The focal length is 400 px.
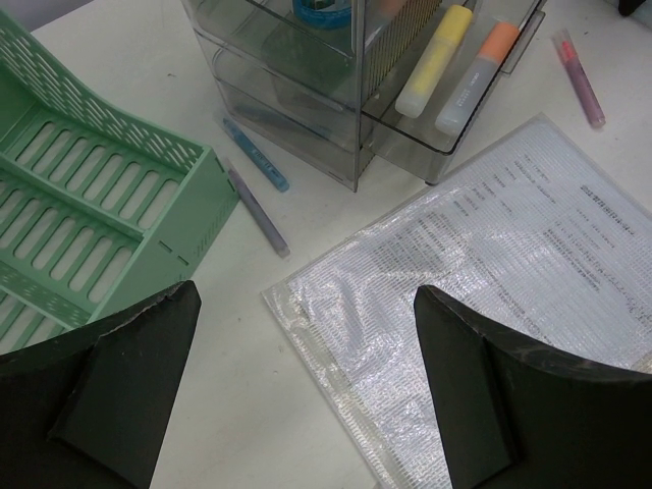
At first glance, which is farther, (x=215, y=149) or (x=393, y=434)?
(x=215, y=149)

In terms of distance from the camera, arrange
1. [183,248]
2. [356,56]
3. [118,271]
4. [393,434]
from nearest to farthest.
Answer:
[356,56] → [393,434] → [183,248] → [118,271]

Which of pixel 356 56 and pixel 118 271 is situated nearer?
pixel 356 56

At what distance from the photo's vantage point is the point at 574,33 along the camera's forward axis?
430mm

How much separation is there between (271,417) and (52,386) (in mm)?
275

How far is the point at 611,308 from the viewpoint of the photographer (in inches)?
12.97

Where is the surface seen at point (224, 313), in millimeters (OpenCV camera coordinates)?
(-83, 57, 354)

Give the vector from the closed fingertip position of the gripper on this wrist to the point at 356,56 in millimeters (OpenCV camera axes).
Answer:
(28, -131, 88)

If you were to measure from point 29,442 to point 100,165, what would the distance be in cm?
40.0

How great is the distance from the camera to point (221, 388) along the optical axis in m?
0.33

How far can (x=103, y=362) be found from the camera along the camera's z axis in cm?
8.8

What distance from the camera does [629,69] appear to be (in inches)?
16.13

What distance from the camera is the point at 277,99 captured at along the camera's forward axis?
331 mm

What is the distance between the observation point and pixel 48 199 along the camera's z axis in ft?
1.31

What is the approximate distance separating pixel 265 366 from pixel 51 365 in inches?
10.83

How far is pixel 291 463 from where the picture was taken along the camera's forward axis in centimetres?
31.0

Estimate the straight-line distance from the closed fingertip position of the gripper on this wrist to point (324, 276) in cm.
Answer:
20.8

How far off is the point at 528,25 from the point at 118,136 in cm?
37.8

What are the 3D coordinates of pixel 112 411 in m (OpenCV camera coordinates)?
(-0.048, 0.038, 0.092)

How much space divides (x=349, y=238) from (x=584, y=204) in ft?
0.71

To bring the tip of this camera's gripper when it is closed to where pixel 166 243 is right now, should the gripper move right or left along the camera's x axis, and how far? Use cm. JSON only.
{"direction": "left", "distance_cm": 11.1}

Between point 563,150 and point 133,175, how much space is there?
1.394 ft

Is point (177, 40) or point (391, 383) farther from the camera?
point (177, 40)

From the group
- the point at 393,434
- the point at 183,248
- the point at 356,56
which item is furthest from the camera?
the point at 183,248

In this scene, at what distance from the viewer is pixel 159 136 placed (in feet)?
1.09

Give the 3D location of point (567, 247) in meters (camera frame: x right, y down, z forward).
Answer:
(0.220, -0.001, 0.350)

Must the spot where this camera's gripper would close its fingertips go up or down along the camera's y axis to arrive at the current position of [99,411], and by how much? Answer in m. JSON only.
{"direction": "down", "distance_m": 0.019}
